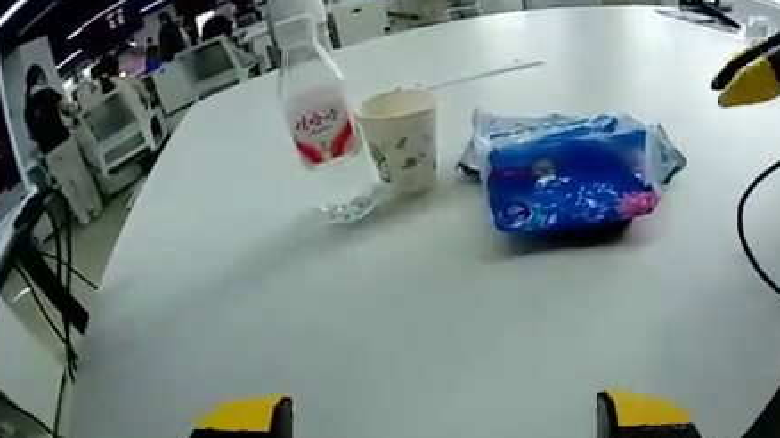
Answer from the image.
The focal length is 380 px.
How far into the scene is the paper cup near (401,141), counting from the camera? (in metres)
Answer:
Maybe 0.298 m.
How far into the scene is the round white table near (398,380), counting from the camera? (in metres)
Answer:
Maybe 0.204 m.
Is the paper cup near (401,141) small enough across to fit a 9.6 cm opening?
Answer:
yes
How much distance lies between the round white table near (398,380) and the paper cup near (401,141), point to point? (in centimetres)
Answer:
It's about 18.5 cm.
